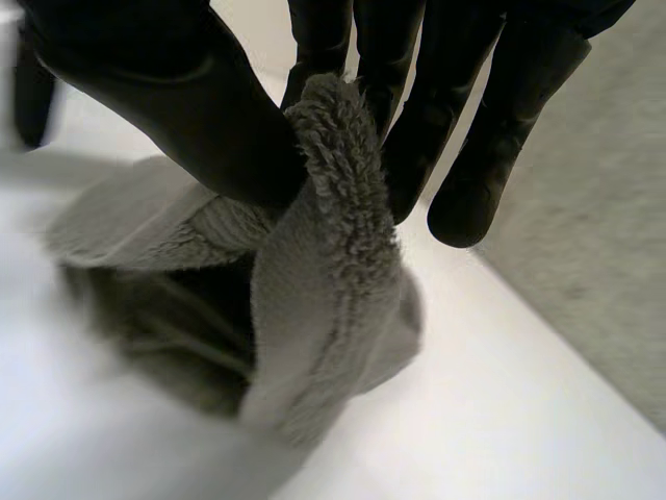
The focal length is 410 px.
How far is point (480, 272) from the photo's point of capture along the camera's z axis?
72.5 centimetres

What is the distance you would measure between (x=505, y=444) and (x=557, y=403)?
154 mm

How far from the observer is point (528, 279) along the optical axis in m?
0.721

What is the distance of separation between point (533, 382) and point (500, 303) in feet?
0.531

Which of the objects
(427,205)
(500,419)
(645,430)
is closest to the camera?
(500,419)

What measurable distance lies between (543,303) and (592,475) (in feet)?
1.027

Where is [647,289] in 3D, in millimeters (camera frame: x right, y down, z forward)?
(482, 64, 614)

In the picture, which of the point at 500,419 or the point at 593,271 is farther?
the point at 593,271

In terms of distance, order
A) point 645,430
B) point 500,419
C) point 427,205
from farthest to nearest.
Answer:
point 427,205, point 645,430, point 500,419

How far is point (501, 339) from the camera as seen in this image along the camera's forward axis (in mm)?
592

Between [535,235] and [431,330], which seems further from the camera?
[535,235]

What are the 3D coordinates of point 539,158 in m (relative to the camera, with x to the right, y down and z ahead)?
(0.359, -0.150, 0.696)

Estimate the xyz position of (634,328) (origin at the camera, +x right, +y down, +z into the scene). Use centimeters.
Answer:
(47.2, 12.7, 62.8)

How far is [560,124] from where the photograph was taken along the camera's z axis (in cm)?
67.2

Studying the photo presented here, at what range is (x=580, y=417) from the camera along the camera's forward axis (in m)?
0.526

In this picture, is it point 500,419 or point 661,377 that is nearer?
point 500,419

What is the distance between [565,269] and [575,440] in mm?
295

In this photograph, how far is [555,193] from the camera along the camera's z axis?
68.5 centimetres

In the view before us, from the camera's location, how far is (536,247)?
0.709 metres

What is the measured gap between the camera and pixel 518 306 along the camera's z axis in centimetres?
70.0

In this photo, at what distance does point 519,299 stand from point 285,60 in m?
0.734

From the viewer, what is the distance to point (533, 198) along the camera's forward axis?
0.707 meters

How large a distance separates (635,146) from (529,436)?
0.464 meters
